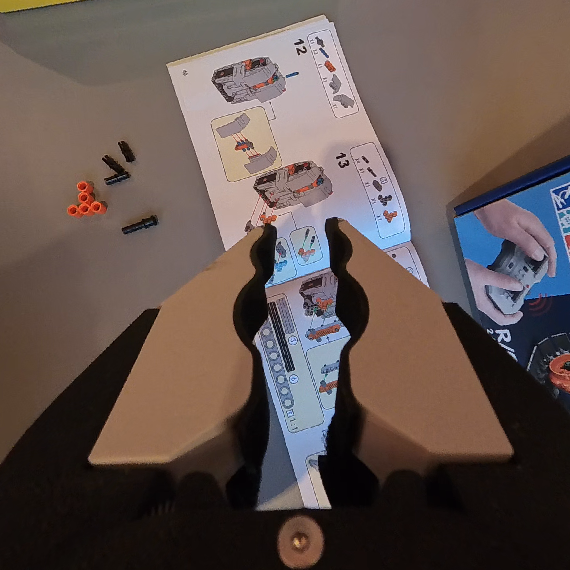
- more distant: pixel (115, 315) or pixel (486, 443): pixel (115, 315)
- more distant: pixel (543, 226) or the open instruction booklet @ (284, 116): the open instruction booklet @ (284, 116)
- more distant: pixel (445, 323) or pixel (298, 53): pixel (298, 53)
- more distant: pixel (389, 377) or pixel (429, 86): pixel (429, 86)
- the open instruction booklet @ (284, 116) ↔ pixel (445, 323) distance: 0.24 metres
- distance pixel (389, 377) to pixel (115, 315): 0.25 metres
